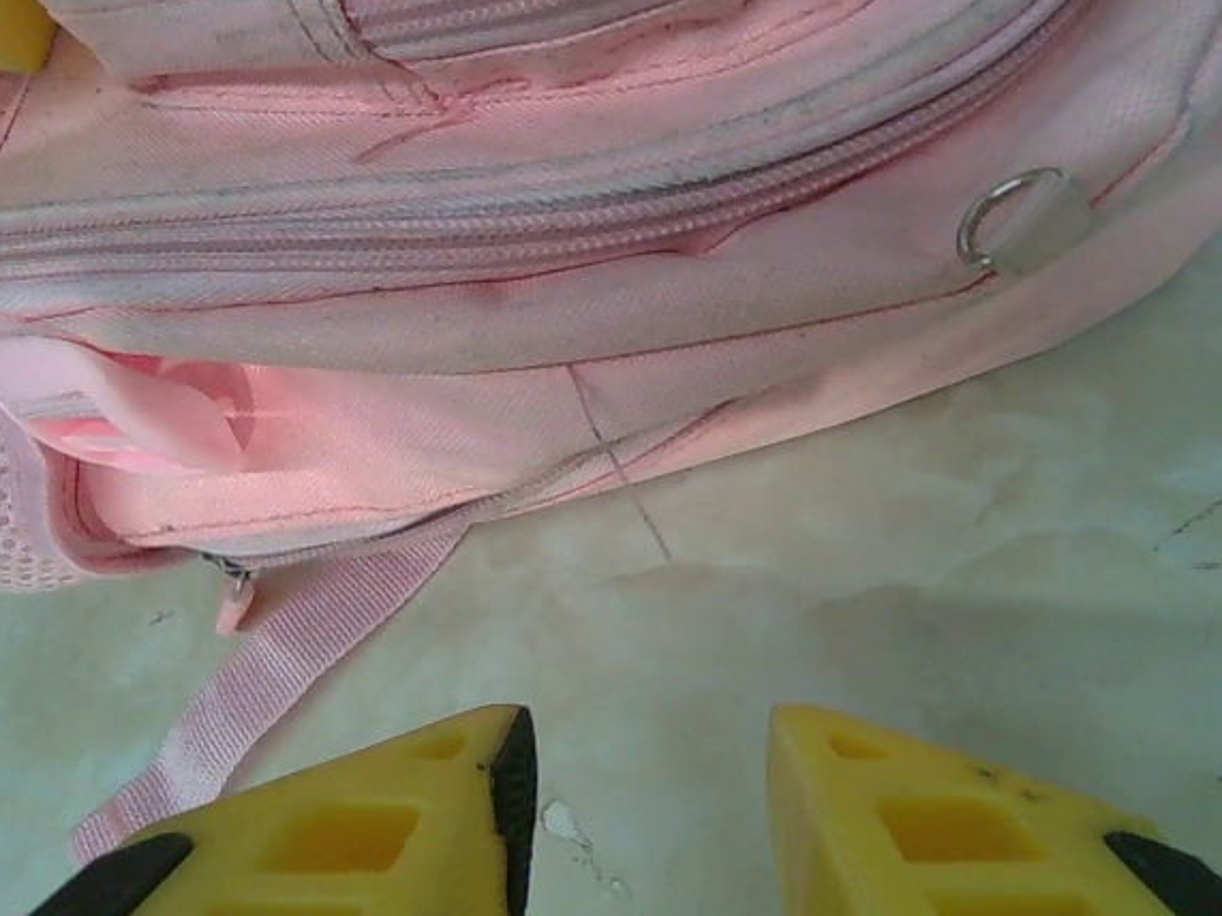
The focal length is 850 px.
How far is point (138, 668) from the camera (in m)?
0.202
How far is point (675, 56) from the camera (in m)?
0.114
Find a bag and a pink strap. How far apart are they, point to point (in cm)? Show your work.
Bag: pixel (465, 281), depth: about 11.7 cm
Pink strap: pixel (332, 611), depth: about 18.9 cm
Difference across the image: about 7.6 cm
Depth difference = 18.9 - 11.7 = 7.2 cm
Total distance = sqrt(difference across the image^2 + depth difference^2) = sqrt(7.6^2 + 7.2^2) = 10.5 cm
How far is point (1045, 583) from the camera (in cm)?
13.8
